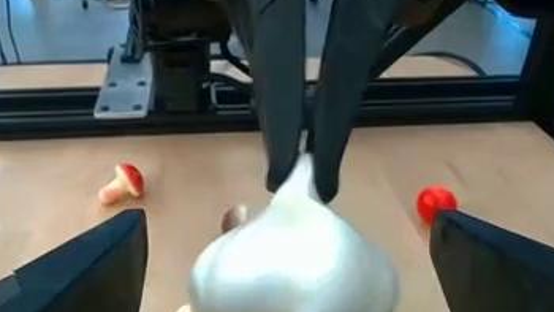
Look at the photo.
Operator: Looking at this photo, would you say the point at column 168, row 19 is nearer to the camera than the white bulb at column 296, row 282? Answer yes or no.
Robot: No.
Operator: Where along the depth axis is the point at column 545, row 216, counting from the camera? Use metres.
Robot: Roughly 0.411 metres.
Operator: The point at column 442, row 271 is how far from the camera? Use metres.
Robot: About 0.107 metres from the camera.
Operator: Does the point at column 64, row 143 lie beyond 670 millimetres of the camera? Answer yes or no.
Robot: No.
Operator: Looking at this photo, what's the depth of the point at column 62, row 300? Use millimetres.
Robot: Maybe 66 millimetres.
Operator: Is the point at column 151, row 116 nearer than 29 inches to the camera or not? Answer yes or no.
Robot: Yes.
